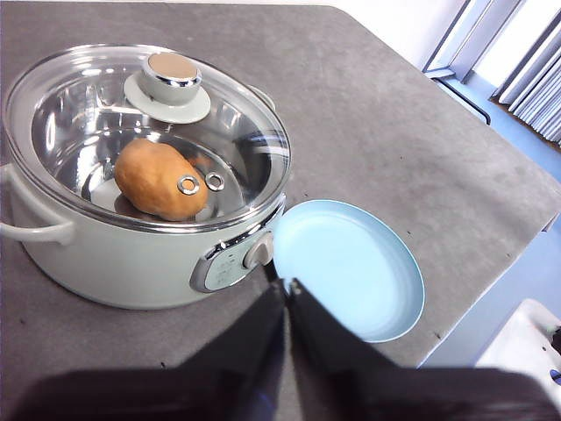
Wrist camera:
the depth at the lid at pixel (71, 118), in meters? 0.366 m.
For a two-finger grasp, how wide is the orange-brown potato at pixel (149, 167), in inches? 3.5 in.
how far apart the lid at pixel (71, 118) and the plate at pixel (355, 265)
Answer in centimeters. 35.1 cm.
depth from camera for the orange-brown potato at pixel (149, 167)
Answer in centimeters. 35.8 cm.
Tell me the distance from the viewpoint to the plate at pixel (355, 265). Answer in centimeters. 50.4 cm.
